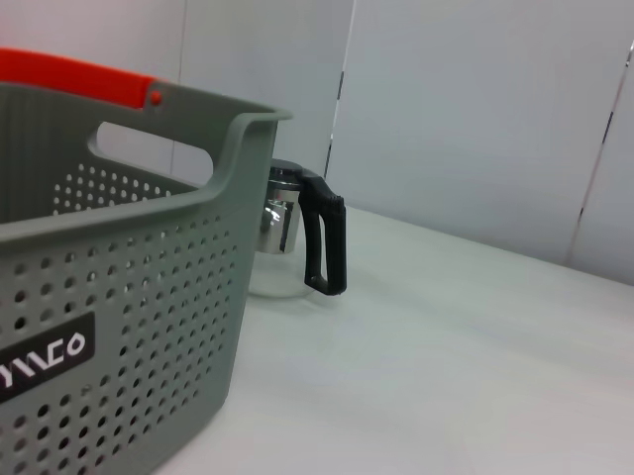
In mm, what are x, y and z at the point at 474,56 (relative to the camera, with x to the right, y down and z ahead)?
(233, -262, 863)

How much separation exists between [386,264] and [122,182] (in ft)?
1.253

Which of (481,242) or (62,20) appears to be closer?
(62,20)

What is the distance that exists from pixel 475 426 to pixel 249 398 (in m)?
0.159

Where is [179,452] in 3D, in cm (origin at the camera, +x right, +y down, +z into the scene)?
(-7.4, 12.1, 34.8)

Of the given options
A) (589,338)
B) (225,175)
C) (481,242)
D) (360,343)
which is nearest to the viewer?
(225,175)

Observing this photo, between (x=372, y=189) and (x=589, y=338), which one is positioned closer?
(x=589, y=338)

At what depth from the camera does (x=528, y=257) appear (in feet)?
2.826

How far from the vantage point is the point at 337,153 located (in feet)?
3.219

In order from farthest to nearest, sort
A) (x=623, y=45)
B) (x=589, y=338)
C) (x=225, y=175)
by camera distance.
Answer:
(x=623, y=45) > (x=589, y=338) > (x=225, y=175)

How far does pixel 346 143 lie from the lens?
97.0cm

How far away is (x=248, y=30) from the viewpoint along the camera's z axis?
2.350 ft

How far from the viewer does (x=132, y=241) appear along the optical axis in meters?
0.253

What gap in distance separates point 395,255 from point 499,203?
0.224m

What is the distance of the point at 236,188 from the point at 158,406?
4.63 inches

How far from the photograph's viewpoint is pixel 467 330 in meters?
0.585

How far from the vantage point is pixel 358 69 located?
3.058 feet

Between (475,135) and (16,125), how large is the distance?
2.102ft

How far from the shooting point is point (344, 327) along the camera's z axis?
21.43 inches

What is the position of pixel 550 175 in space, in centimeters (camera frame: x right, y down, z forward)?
(34.0, -9.3, 86.0)

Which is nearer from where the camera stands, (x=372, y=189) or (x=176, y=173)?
(x=176, y=173)

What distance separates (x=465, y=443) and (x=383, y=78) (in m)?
0.643

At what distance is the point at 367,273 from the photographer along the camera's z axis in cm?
69.1
